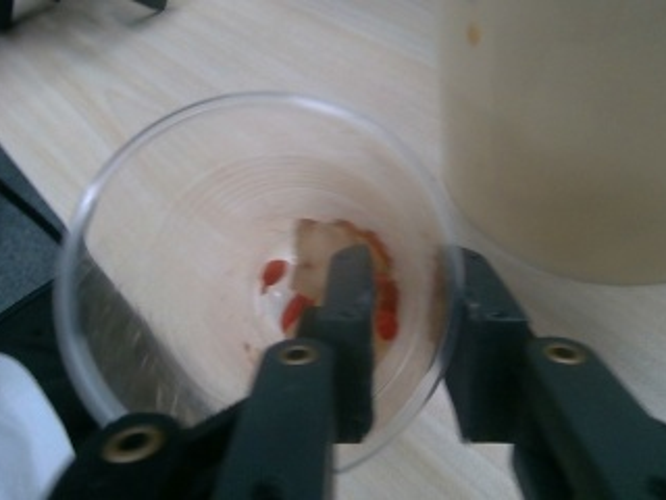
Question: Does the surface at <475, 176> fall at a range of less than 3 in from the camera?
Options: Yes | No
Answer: No

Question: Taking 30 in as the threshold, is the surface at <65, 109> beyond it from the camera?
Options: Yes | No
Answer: No

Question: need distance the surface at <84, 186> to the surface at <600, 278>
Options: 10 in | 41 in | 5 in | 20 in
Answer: 10 in

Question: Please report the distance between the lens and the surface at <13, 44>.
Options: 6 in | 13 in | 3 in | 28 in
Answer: 13 in

